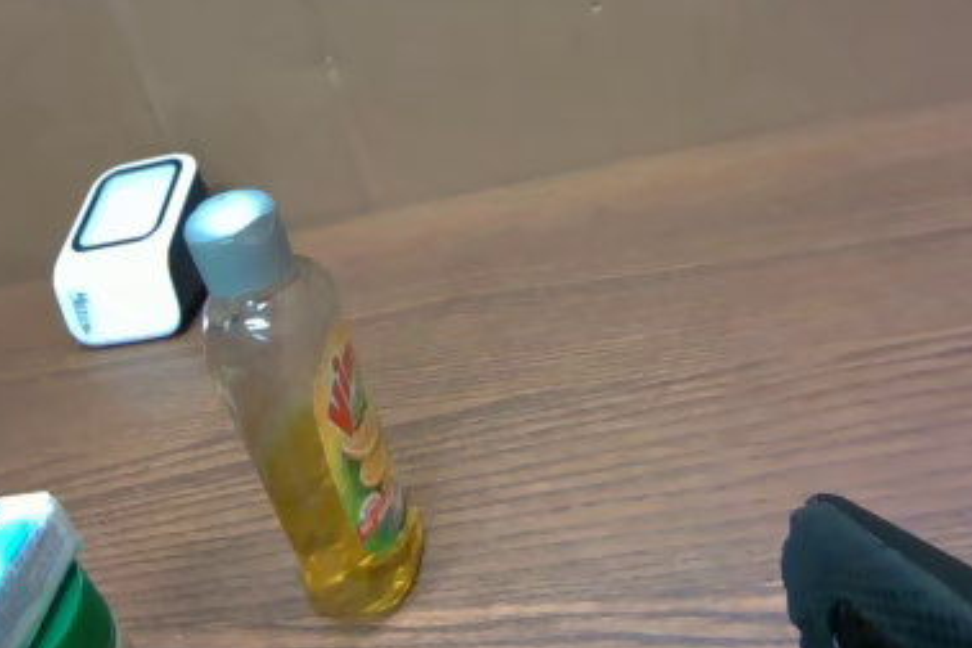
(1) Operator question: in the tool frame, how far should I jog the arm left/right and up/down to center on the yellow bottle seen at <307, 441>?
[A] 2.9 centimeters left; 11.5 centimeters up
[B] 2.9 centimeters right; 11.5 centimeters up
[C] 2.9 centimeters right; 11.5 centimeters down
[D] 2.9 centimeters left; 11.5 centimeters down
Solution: [D]
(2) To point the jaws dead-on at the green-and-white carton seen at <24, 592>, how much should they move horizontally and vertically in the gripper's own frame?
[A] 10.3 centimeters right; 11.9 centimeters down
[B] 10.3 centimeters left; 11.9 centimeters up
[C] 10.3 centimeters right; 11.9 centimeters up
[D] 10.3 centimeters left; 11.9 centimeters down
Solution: [D]
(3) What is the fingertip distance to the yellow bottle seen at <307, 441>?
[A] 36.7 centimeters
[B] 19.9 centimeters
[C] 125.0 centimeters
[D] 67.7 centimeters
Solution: [B]
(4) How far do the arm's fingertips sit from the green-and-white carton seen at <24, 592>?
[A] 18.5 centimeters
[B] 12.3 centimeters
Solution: [A]
